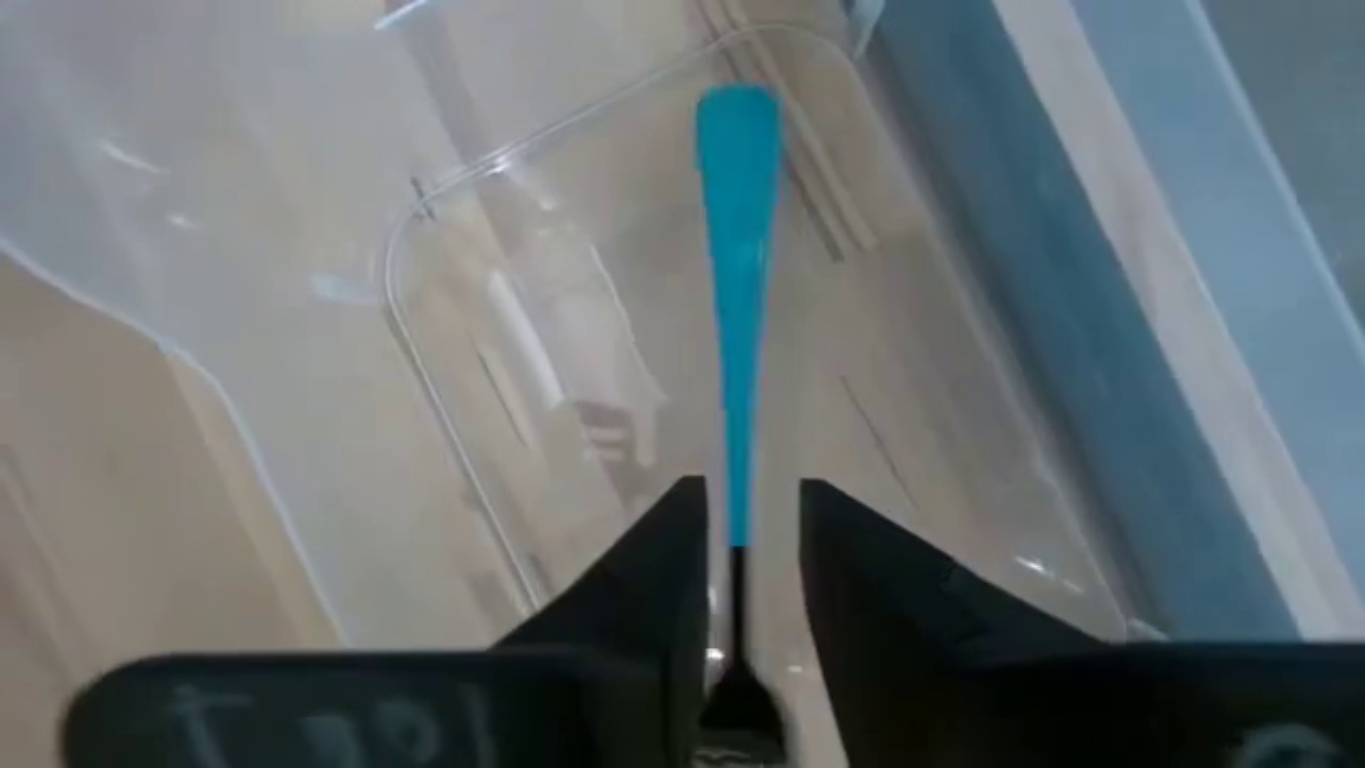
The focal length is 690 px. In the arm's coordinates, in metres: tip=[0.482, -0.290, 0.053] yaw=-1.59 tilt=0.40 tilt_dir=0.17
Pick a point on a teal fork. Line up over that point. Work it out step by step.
Teal fork: pixel (736, 321)
Where the gripper would land: (758, 475)
Offset right in the picture ≈ -0.005 m
Offset up in the picture ≈ 0.033 m
Picture right, in the arm's axes = (cos(yaw), sin(yaw)) = (cos(-1.59), sin(-1.59)) = (-0.019, -1.000)
Picture up, in the arm's axes = (-sin(yaw), cos(yaw)) = (1.000, -0.019)
Move = offset right · picture right + offset up · picture up = -0.005 · (-0.019, -1.000) + 0.033 · (1.000, -0.019) = (0.033, 0.004) m
Goal = tip + move = (0.482, -0.290) + (0.033, 0.004) = (0.515, -0.286) m
Length of the move = √(0.033² + 0.004²) = 0.033 m
Lined up before moving (within 0.02 m)? 0.033 ≥ 0.02, so no
